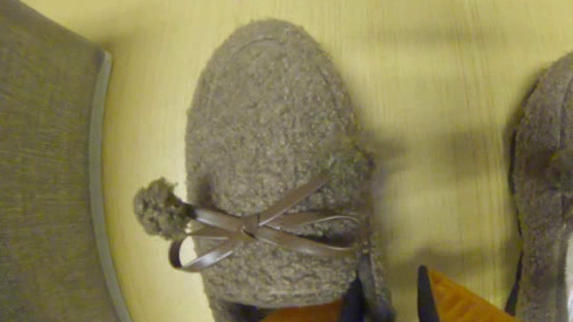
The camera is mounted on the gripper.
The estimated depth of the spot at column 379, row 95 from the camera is 19 cm.
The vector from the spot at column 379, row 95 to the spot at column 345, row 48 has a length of 4 cm.
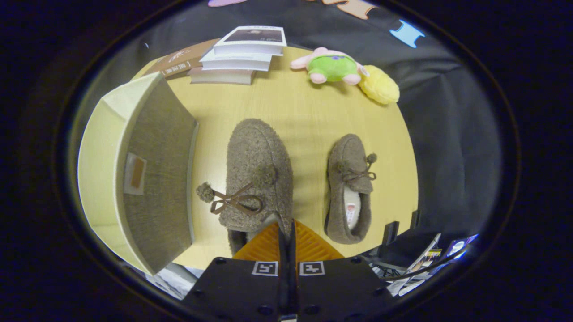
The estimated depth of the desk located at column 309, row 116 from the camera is 32 cm.
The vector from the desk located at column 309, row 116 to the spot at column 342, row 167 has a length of 17 cm.
